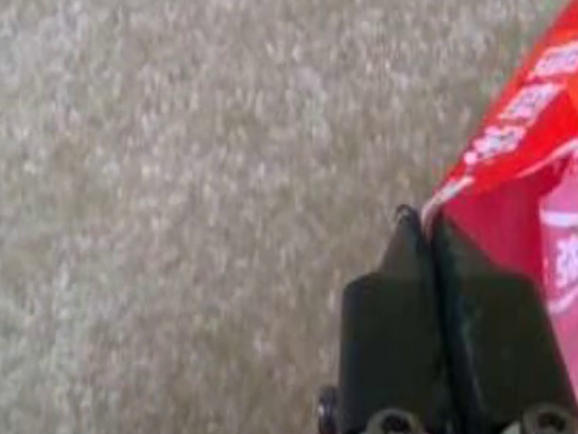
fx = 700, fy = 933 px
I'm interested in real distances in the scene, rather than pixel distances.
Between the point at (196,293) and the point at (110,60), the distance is 93 millimeters.
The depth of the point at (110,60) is 259 millimeters.
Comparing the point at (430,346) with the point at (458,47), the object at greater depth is the point at (458,47).
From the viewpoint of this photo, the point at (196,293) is 197 millimeters away.
